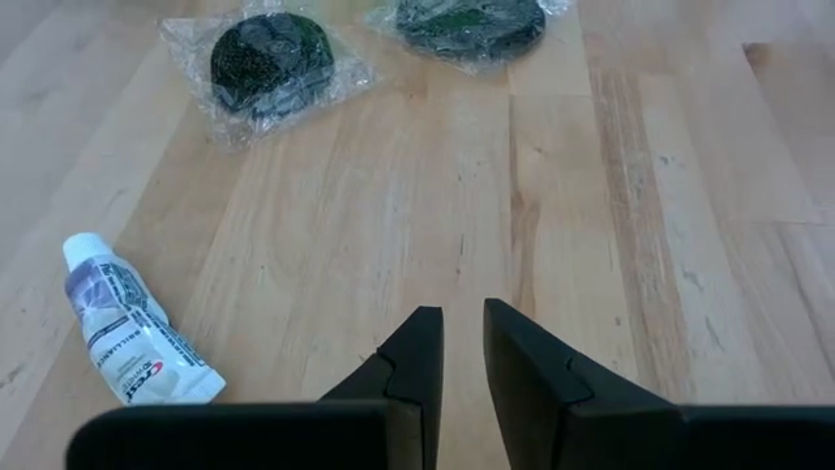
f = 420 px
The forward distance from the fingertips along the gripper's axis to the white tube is 40 mm.
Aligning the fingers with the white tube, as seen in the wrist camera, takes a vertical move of 33 mm down.
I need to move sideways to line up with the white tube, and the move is 120 mm to the left.
